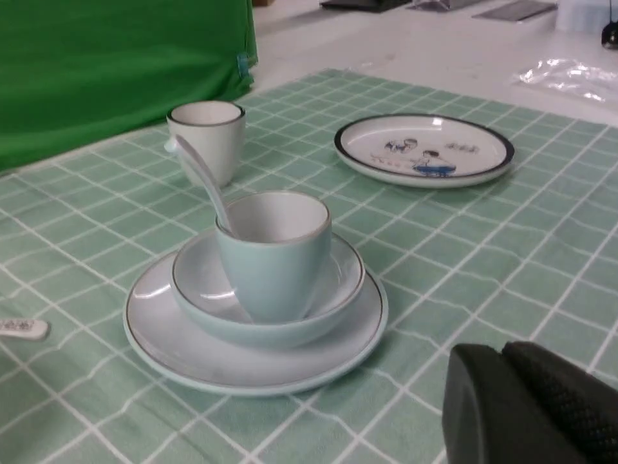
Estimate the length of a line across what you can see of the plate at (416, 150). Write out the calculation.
Actual size ≈ 19.0 cm
Opposite edges: (337, 151), (514, 151)
Size in the image = 514 − 337 = 177 px
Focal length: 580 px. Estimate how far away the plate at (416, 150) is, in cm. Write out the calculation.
Depth = focal length × actual size / size in the image = 580 × 19.0 / 177 = 62.3 cm
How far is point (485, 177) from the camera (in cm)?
57.9
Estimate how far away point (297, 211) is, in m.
0.391
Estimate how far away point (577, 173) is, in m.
0.629
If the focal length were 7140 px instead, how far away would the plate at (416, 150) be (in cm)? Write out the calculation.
Depth = focal length × actual size / size in the image = 7140 × 19.0 / 177 = 766.4 cm
